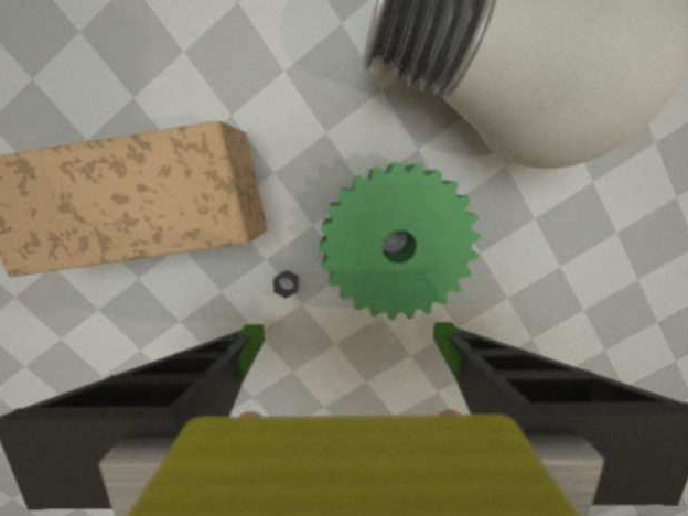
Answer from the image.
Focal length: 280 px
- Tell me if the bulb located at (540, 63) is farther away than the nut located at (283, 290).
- No.
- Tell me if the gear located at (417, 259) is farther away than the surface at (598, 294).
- No.
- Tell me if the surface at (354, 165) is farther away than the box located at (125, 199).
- Yes.
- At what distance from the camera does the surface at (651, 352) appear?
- ~12.8 centimeters.
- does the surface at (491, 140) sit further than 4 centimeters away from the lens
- Yes.
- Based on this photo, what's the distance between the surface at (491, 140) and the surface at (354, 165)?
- ~4.6 centimeters.
